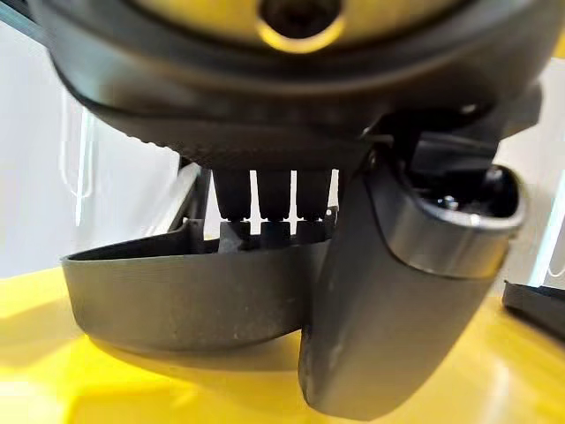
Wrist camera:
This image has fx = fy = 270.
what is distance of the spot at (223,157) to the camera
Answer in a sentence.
The z-distance from the camera to the spot at (223,157) is 0.102 m.
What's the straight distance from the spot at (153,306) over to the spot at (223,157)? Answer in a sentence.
The actual distance between the spot at (153,306) and the spot at (223,157) is close to 0.060 m.
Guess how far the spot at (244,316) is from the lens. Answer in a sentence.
The spot at (244,316) has a depth from the camera of 0.096 m.
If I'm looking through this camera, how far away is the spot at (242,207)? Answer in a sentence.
In this image, the depth of the spot at (242,207) is roughly 0.149 m.
